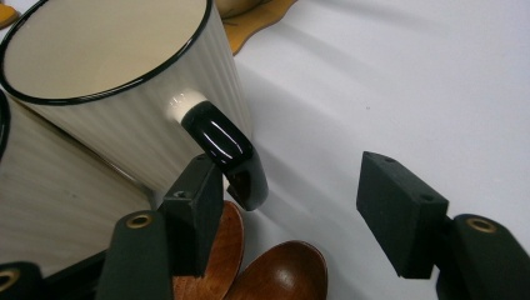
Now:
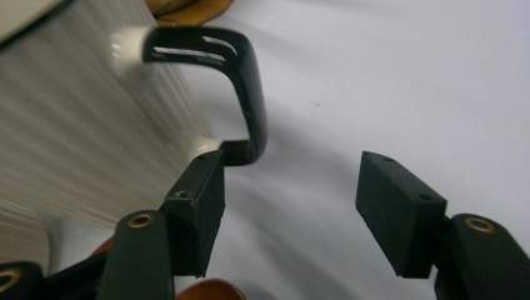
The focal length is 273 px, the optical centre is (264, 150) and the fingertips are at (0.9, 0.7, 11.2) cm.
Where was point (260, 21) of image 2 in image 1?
[314, 30]
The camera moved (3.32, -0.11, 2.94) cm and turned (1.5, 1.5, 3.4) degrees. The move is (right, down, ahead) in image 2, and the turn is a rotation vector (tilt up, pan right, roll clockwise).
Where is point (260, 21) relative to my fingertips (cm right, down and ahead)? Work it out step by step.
In image 1: (314, 30)
Lens distortion: small
With the camera's turn undone = (314, 30) rotated by (-1.5, -1.5, -3.4) degrees = (299, 36)
Parallax in x = 299 - 260 = 39 px
Pixels from centre = 299 - 264 = 35 px
Depth = (focal length · move right - pixels from centre · move ahead) / parallax = (273 · 3.32 - 35 · 2.94) / 39 = (906.36 - 102.9) / 39 = 803.46 / 39 = 20.6 cm
Right of the camera = (x - centre x) · depth / focal length = (260 - 264) · 20.6 / 273 = -0.3 cm
Down from the camera = (y - centre y) · depth / focal length = (21 - 150) · 20.6 / 273 = -9.7 cm
From the fingertips = (right, down, depth) - fingertips = (-0.3, -9.7, 20.6) - (0.9, 0.7, 11.2) = (-1.2, -10.4, 9.4) cm
Would closing now pinch that exact spot? no
